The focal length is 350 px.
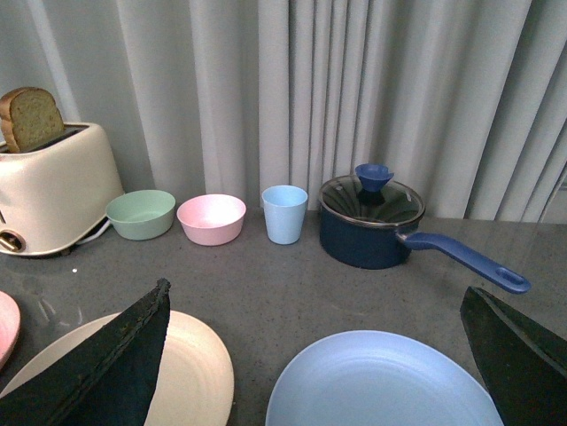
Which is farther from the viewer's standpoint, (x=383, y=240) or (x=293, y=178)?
(x=293, y=178)

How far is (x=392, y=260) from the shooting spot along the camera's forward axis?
0.544 m

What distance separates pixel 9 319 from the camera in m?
0.425

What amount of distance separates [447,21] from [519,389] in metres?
0.575

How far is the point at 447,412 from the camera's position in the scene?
34.3cm

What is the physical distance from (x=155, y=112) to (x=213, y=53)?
15.5cm

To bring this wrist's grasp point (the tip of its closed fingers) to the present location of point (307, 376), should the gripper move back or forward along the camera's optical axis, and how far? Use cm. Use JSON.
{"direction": "forward", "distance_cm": 26.3}

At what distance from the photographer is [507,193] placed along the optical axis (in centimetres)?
65.3

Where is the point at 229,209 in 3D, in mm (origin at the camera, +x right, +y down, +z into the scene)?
(-101, -14, 660)

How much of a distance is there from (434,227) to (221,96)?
17.65 inches

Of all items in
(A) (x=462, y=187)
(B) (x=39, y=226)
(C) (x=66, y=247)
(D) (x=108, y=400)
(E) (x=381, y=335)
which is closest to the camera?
(D) (x=108, y=400)

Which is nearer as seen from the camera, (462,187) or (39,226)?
(39,226)

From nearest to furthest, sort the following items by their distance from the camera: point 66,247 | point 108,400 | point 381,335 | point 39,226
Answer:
1. point 108,400
2. point 381,335
3. point 39,226
4. point 66,247

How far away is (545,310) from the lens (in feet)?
1.570

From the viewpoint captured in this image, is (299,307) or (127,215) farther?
(127,215)

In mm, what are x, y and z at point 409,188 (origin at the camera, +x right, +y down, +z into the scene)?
(221, -50, 618)

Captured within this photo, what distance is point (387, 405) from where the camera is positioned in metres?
0.355

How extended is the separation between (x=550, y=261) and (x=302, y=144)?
0.452 metres

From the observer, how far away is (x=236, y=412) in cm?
35.2

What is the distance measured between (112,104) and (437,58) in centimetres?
56.9

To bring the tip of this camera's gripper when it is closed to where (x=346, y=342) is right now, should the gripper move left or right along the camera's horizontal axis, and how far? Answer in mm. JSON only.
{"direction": "right", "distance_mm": 62}

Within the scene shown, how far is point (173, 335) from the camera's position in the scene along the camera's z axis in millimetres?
406

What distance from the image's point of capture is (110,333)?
76mm

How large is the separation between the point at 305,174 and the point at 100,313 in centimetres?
39.4

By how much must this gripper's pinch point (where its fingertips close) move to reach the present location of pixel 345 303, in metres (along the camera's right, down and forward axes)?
(0.077, 0.096, 0.382)

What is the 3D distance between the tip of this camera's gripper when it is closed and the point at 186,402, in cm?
31.2

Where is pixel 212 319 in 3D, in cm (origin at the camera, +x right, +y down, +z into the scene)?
(-9.2, 13.1, 45.2)
